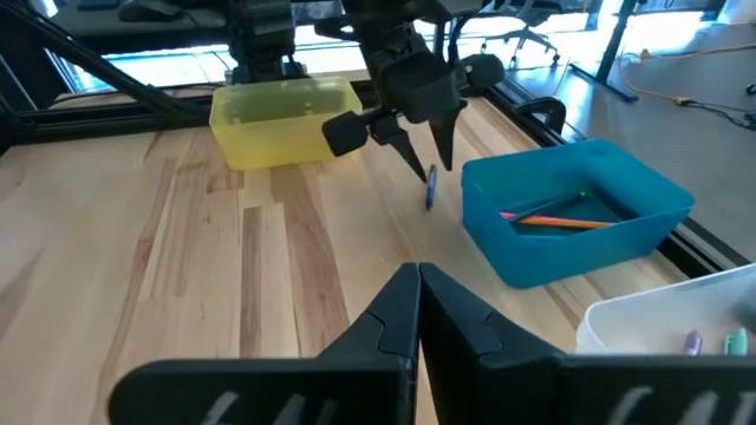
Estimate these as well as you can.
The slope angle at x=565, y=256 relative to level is 87°.
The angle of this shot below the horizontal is 40°.
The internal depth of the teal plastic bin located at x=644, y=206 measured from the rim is 0.06 m.
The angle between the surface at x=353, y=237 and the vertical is 90°.
